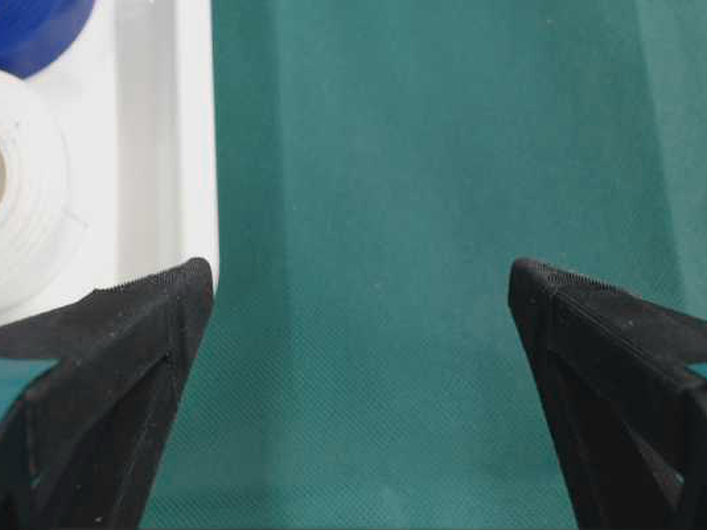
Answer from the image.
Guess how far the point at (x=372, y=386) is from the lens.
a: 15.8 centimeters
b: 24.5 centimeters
b
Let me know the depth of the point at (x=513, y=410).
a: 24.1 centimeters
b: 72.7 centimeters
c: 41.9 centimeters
a
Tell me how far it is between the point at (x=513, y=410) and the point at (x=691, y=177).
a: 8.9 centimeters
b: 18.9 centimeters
a
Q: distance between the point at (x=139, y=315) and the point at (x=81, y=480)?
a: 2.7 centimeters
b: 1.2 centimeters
a
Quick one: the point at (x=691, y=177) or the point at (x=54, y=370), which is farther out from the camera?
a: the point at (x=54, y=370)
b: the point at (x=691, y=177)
b
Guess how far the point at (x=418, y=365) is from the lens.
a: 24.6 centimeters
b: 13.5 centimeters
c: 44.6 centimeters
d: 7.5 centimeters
a
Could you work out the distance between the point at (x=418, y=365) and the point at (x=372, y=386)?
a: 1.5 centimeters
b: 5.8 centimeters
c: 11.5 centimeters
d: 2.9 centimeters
a
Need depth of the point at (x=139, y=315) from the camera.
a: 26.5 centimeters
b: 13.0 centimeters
b
